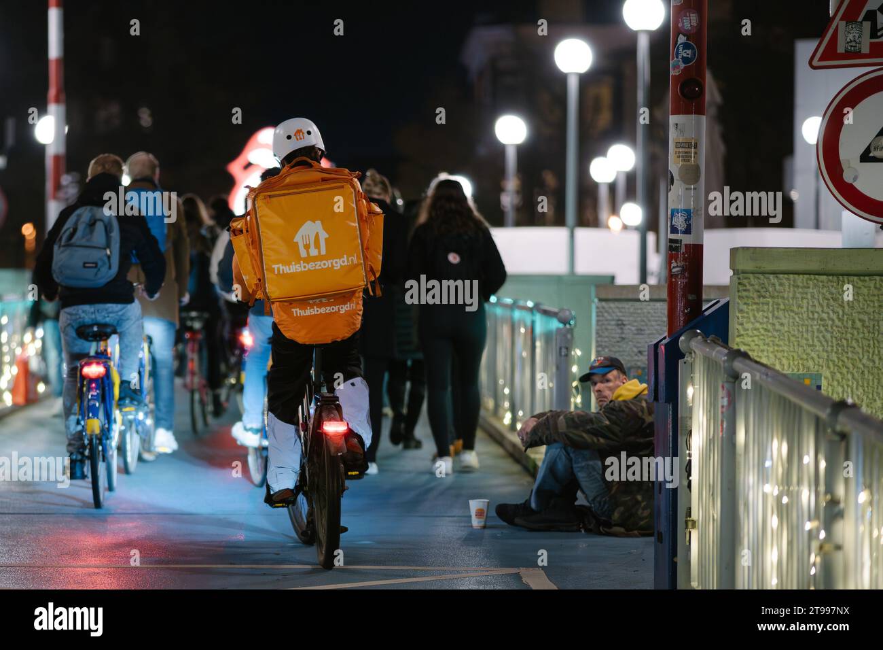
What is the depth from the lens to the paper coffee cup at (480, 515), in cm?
821.9
